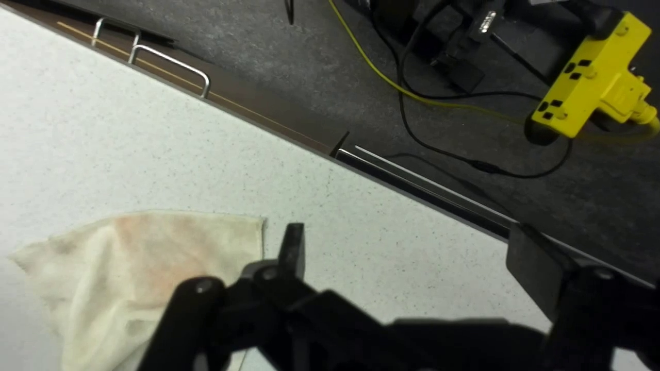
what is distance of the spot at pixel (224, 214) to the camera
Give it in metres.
Approximately 0.421 metres
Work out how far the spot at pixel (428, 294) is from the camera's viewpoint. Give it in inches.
Approximately 16.3 inches
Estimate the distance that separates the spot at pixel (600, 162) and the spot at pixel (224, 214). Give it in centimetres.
Approximately 138.2 centimetres
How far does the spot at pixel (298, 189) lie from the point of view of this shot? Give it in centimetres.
Approximately 40.7 centimetres
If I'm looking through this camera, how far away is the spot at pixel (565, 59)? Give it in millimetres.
Approximately 385 millimetres
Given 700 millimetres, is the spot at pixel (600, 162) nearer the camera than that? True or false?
False
